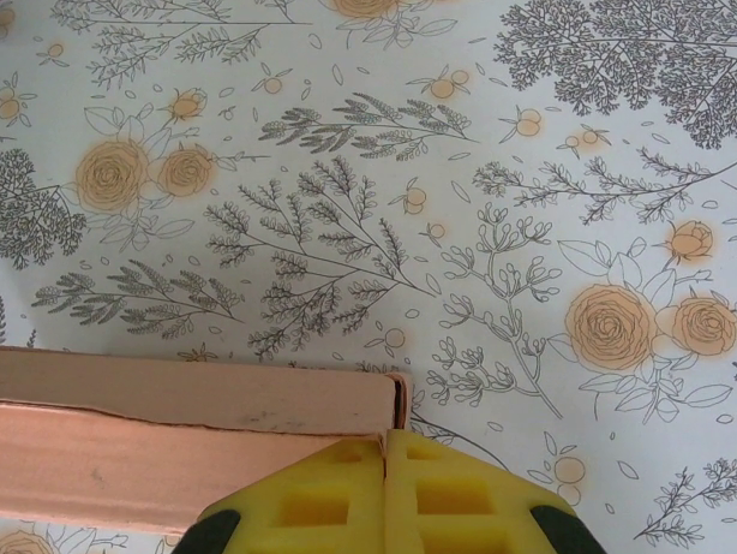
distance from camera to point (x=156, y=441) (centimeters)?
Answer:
10.4 cm
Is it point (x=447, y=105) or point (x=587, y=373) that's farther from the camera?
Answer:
Point (x=447, y=105)
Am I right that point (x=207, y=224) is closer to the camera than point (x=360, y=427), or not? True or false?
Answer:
False
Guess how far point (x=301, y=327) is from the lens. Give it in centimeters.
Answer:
22.3 cm
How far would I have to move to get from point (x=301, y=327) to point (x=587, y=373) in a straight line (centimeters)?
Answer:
13.2 cm
